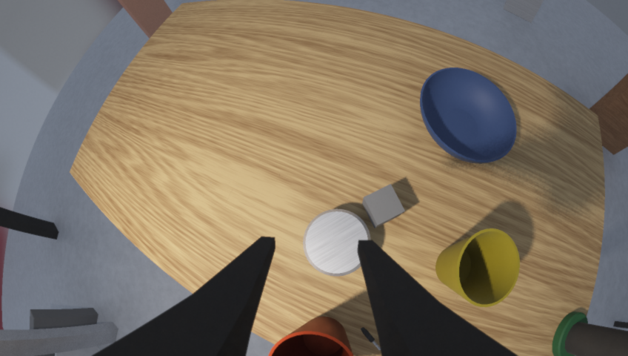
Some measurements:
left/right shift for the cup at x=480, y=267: 21.6 cm right
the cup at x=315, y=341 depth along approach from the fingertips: 12.1 cm
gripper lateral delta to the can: 2.2 cm right
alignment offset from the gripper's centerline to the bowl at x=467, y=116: 25.1 cm right, 8.8 cm up
